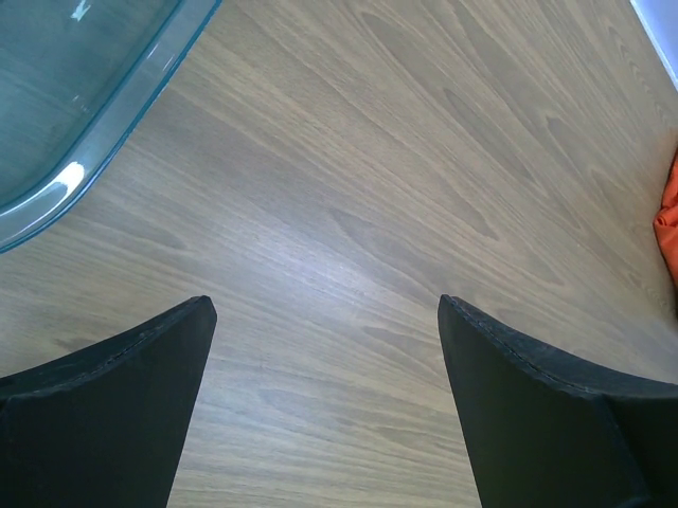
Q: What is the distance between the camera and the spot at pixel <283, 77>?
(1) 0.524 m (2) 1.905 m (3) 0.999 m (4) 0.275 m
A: 4
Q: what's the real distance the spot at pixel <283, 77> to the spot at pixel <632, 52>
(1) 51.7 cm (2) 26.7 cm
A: 1
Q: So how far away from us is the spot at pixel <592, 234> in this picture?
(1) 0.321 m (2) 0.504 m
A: 2
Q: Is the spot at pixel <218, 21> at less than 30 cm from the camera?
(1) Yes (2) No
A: 1
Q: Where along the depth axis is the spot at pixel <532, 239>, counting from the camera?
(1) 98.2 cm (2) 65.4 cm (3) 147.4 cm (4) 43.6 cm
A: 4
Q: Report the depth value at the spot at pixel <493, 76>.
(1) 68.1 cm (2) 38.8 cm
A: 2
